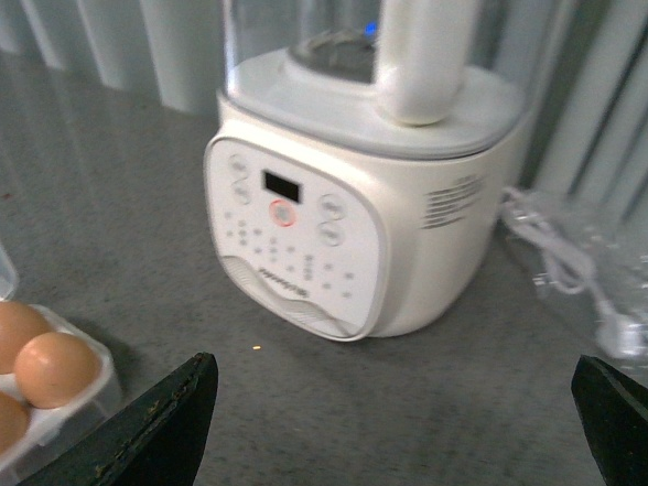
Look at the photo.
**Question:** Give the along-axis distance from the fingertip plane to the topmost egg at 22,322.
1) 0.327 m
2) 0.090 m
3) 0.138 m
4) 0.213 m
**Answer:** 3

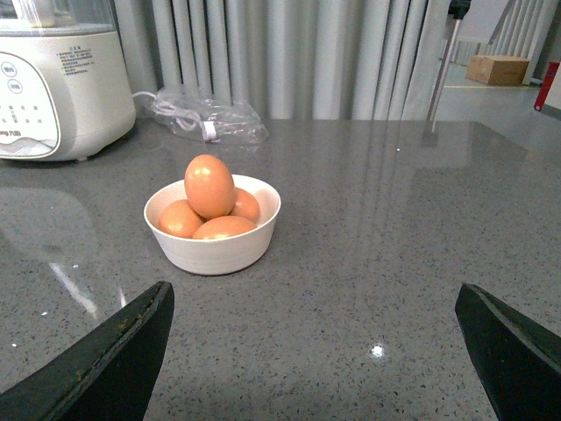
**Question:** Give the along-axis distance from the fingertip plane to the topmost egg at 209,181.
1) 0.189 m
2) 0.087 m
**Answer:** 1

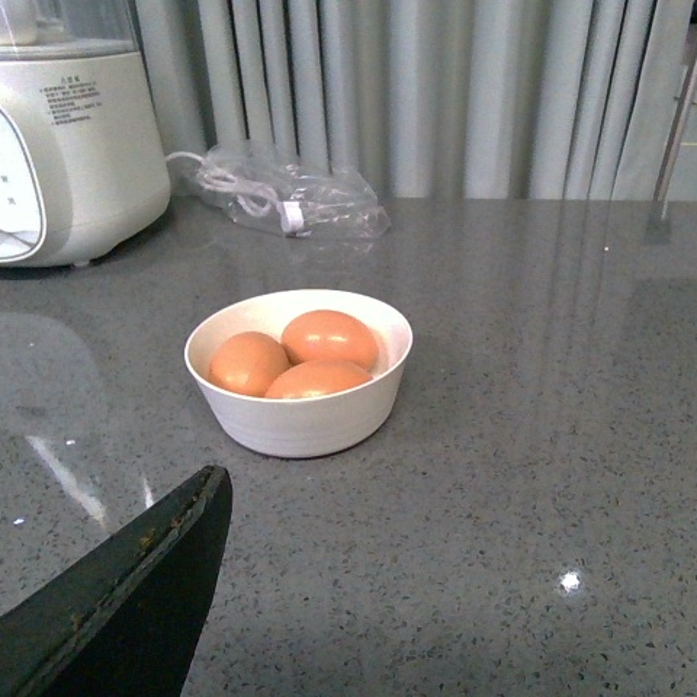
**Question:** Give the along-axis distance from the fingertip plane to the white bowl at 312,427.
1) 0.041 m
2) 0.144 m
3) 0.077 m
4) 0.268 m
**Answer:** 2

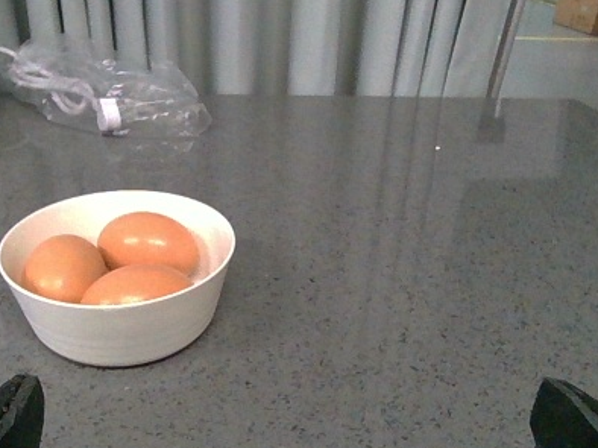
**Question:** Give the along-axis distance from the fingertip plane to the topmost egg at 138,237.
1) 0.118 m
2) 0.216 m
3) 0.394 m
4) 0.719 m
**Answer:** 2

